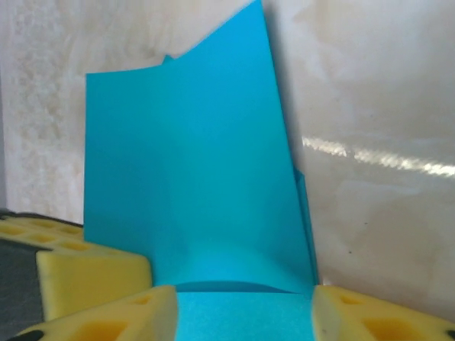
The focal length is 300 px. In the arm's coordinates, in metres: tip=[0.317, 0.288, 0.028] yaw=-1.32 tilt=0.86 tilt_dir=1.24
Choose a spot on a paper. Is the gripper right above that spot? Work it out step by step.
Paper: at (191, 190)
Where the gripper would land: (277, 286)
Error right in the image ≈ -0.038 m
Error up in the image ≈ 0.033 m
Image right, in the arm's axes = (cos(yaw), sin(yaw)) = (cos(-1.32), sin(-1.32)) = (0.248, -0.969)
Image up, in the arm's axes = (-sin(yaw), cos(yaw)) = (0.969, 0.248)
Move = error right × image right + error up × image up = -0.038 × (0.248, -0.969) + 0.033 × (0.969, 0.248) = (0.023, 0.045) m
Target = tip + move = (0.317, 0.288) + (0.023, 0.045) = (0.340, 0.333) m
Length of the move = √(0.023² + 0.045²) = 0.051 m
Lined up (within 0.02 m)? 0.051 ≥ 0.02, so no
